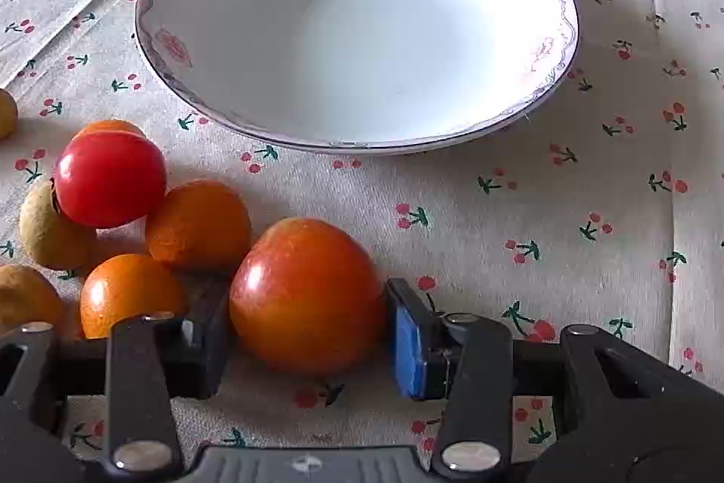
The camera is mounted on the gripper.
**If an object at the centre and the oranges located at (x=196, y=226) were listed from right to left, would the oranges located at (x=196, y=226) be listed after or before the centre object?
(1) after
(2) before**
1

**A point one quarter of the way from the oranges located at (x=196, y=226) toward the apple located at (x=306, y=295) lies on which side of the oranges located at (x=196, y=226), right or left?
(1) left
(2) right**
2

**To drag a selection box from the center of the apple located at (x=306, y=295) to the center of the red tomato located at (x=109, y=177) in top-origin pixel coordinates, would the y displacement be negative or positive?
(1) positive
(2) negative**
2

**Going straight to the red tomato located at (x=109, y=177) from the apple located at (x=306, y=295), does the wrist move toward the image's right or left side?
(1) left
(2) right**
1

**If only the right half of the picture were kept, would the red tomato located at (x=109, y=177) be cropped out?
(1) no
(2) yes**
2

